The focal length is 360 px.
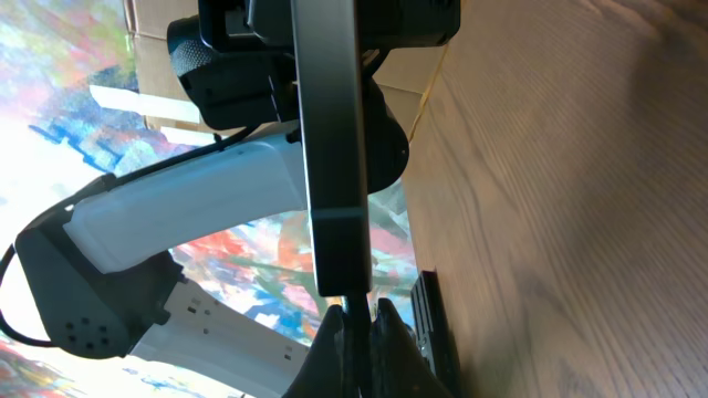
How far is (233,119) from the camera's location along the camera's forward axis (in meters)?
0.234

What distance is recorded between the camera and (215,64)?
0.200m

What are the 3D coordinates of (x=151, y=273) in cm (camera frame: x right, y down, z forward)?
(-17.3, 6.6, 30.8)

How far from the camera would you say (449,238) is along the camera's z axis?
1.747 feet

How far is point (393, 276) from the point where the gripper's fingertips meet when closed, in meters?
1.063

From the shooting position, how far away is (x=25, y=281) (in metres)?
0.276

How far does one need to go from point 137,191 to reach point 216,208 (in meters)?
0.056

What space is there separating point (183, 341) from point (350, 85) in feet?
1.060

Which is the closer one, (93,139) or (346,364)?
(346,364)

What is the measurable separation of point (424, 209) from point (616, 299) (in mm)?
430

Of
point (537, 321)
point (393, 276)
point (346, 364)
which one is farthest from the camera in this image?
point (393, 276)

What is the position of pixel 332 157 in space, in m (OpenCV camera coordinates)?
(-0.004, -0.008, 0.072)

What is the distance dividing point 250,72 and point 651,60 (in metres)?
0.272

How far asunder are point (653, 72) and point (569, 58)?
10.0 cm

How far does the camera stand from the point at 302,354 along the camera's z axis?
37.2 centimetres

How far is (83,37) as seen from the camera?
2.326 feet

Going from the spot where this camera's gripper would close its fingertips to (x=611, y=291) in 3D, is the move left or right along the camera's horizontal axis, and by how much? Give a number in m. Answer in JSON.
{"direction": "right", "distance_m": 0.182}

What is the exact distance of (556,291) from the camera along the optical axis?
299 millimetres

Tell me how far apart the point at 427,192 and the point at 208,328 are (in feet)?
1.476

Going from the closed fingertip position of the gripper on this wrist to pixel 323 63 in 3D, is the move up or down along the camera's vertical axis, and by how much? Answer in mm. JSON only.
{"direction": "up", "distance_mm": 60}

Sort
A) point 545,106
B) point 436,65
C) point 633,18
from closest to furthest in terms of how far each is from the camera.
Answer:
point 633,18 < point 545,106 < point 436,65

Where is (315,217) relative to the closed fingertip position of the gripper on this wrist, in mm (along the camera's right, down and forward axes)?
(-7, -31, -19)

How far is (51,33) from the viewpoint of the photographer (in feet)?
2.323

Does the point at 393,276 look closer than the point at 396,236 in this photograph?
No

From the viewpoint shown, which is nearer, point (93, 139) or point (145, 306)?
point (145, 306)

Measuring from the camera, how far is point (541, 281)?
1.047 feet

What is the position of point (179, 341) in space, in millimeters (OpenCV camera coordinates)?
(-150, 127, 313)
